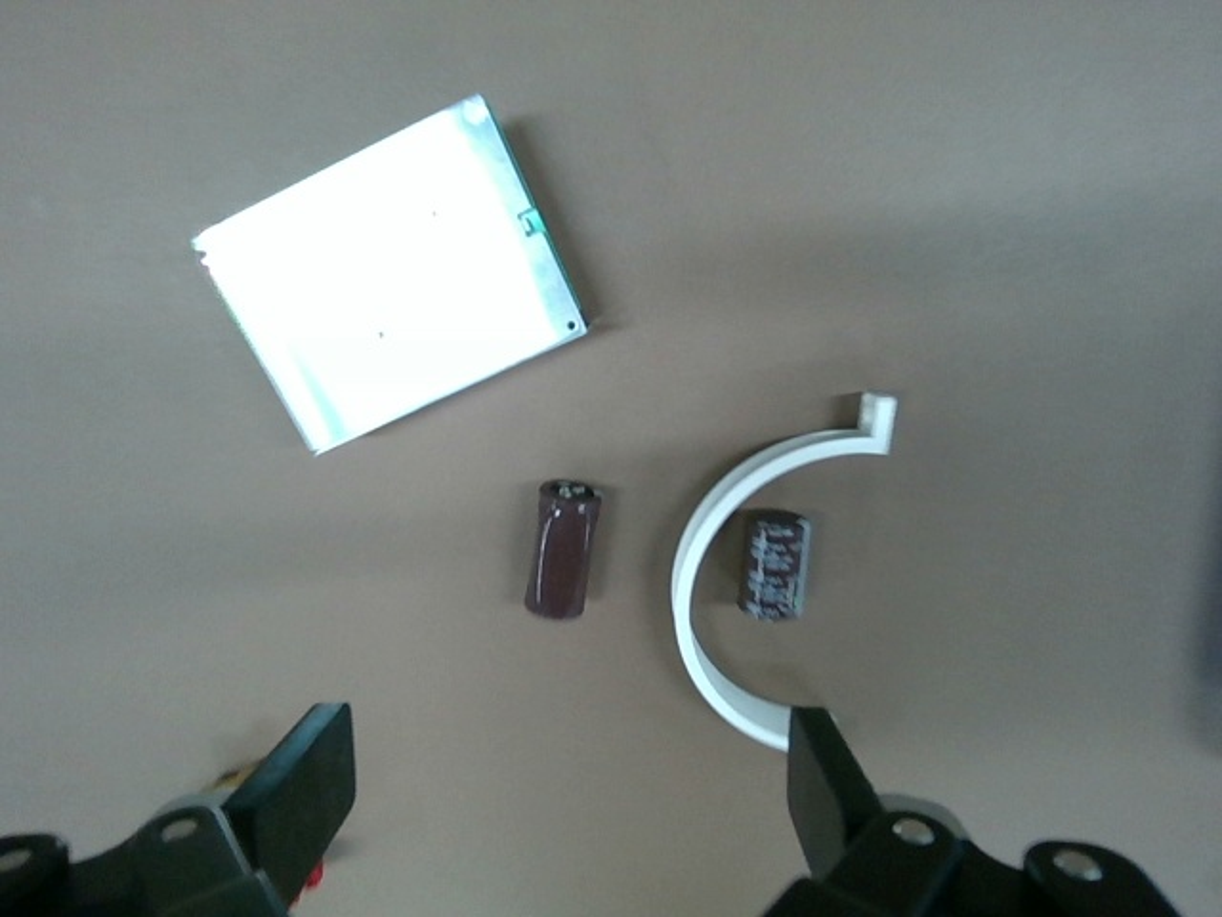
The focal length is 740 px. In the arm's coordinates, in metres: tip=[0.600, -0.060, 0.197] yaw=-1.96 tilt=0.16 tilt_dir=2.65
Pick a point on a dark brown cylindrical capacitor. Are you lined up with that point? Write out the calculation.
Dark brown cylindrical capacitor: pixel (569, 505)
Going straight down, the gripper lands at: (601, 503)
Offset right in the picture: about -0.014 m
Offset up in the picture: about 0.001 m
Picture right, in the arm's axes = (cos(yaw), sin(yaw)) = (cos(-1.96), sin(-1.96)) = (-0.379, -0.925)
Picture up, in the arm's axes = (-sin(yaw), cos(yaw)) = (0.925, -0.379)
Move = offset right * picture right + offset up * picture up = -0.014 * (-0.379, -0.925) + 0.001 * (0.925, -0.379) = (0.006, 0.013) m
New position = tip + move = (0.600, -0.060) + (0.006, 0.013) = (0.606, -0.047) m
Length of the move = sqrt(0.006^2 + 0.013^2) = 0.014 m
Lined up (within 0.02 m)? 0.014 < 0.02, so yes
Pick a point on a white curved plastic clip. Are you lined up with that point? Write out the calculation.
White curved plastic clip: pixel (753, 715)
Going straight down, the gripper lands at: (601, 503)
Offset right in the picture: about 0.074 m
Offset up in the picture: about -0.114 m
Picture right, in the arm's axes = (cos(yaw), sin(yaw)) = (cos(-1.96), sin(-1.96)) = (-0.379, -0.925)
Picture up, in the arm's axes = (-sin(yaw), cos(yaw)) = (0.925, -0.379)
Move = offset right * picture right + offset up * picture up = 0.074 * (-0.379, -0.925) + (-0.114) * (0.925, -0.379) = (-0.133, -0.025) m
New position = tip + move = (0.600, -0.060) + (-0.133, -0.025) = (0.467, -0.085) m
Length of the move = sqrt((-0.133)^2 + (-0.025)^2) = 0.135 m
Lined up (within 0.02 m)? 0.135 >= 0.02, so no
